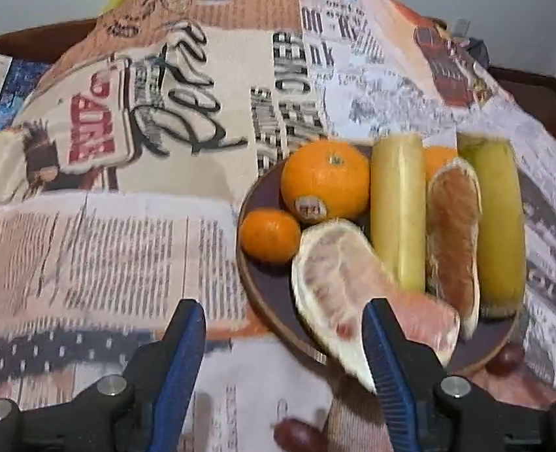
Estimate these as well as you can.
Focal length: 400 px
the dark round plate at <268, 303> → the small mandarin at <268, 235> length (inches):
1.4
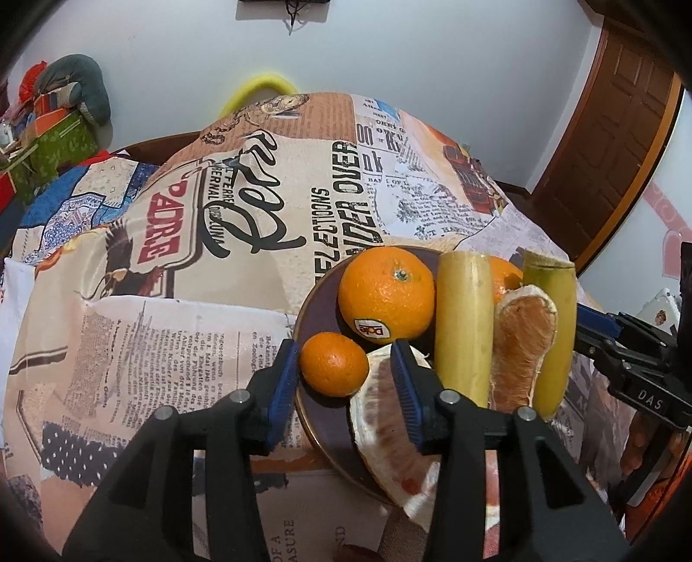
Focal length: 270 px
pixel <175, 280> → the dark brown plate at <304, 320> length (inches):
3.8
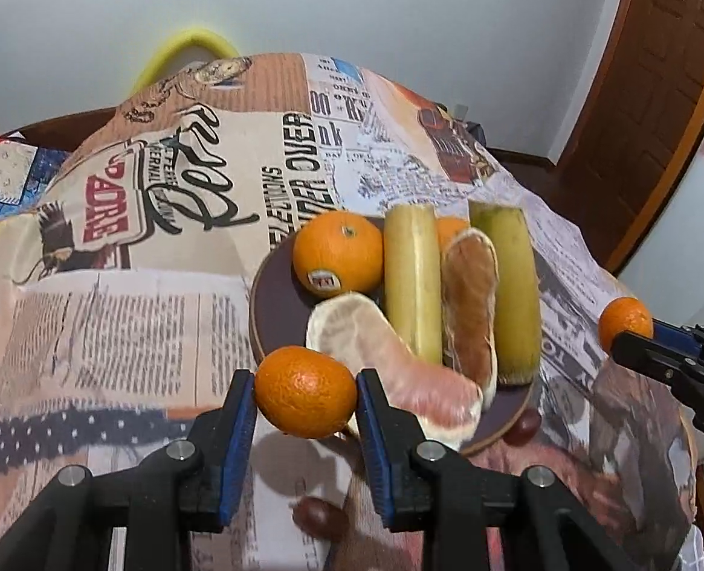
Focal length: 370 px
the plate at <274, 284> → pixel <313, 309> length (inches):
1.2
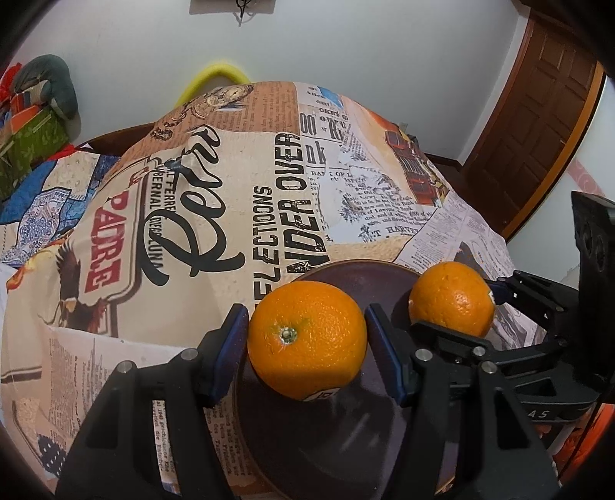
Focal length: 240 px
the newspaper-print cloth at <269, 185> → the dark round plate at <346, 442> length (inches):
11.2
